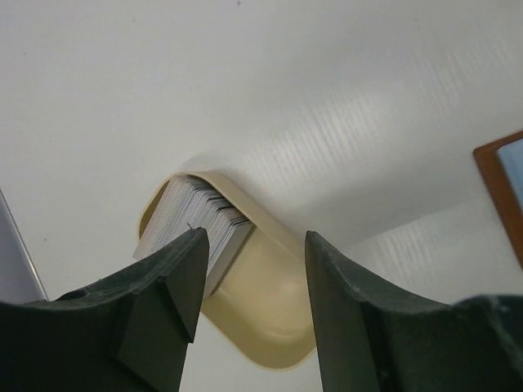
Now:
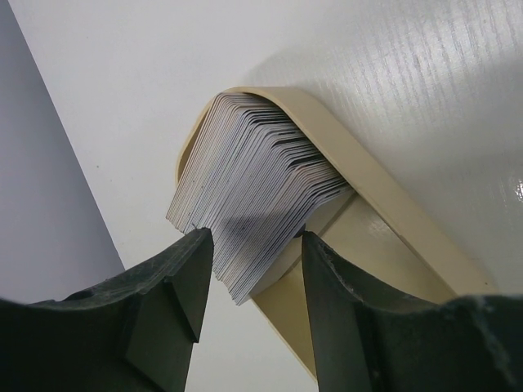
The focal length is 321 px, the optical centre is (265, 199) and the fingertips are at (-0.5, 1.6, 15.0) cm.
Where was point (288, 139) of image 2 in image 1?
[214, 197]
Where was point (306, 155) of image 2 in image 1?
[225, 205]
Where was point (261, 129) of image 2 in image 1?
[200, 193]
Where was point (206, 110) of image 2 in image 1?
[162, 186]
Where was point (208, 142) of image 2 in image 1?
[167, 203]
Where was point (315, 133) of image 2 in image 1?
[228, 194]
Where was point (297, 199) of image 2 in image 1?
[222, 228]
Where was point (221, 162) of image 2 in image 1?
[175, 214]
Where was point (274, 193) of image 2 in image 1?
[209, 226]
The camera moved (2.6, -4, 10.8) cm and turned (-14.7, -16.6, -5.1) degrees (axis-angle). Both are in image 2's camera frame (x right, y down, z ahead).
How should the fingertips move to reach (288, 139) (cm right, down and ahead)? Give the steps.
In image 1: (214, 197)
Lens distortion: small
Corrected for the turn = (214, 197) rotated by (14.7, 16.6, 5.1) degrees = (312, 112)
Disparity in y = 112 − 139 = -27 px
Pixels from centre = 112 − 199 = -87 px
Depth = (focal length × move down − pixels from centre × move ahead) ÷ disparity = (321 × (-4) − (-87) × 10.8) ÷ (-27) = (-1284 − (-939.6)) ÷ (-27) = -344.4 ÷ (-27) = 12.8 cm
Right of the camera = (x − centre x) × depth ÷ focal length = (288 − 265) × 12.8 ÷ 321 = 0.9 cm
Down from the camera = (y − centre y) × depth ÷ focal length = (139 − 199) × 12.8 ÷ 321 = -2.4 cm
From the fingertips = (right, down, depth) − fingertips = (0.9, -2.4, 12.8) − (-0.5, 1.6, 15.0) = (1.4, -4.0, -2.2) cm
Would the fingertips close on that exact spot? no
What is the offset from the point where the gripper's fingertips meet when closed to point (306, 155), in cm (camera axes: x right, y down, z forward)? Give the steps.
In image 1: (225, 205)
Lens distortion: small
Corrected for the turn = (225, 205) rotated by (14.7, 16.6, 5.1) degrees = (323, 121)
Disparity in y = 121 − 155 = -34 px
Pixels from centre = 121 − 199 = -78 px
Depth = (focal length × move down − pixels from centre × move ahead) ÷ disparity = (321 × (-4) − (-78) × 10.8) ÷ (-34) = (-1284 − (-842.4)) ÷ (-34) = -441.6 ÷ (-34) = 13.0 cm
Right of the camera = (x − centre x) × depth ÷ focal length = (306 − 265) × 13.0 ÷ 321 = 1.7 cm
Down from the camera = (y − centre y) × depth ÷ focal length = (155 − 199) × 13.0 ÷ 321 = -1.8 cm
From the fingertips = (right, down, depth) − fingertips = (1.7, -1.8, 13.0) − (-0.5, 1.6, 15.0) = (2.2, -3.4, -2.0) cm
Would the fingertips close on that exact spot? no
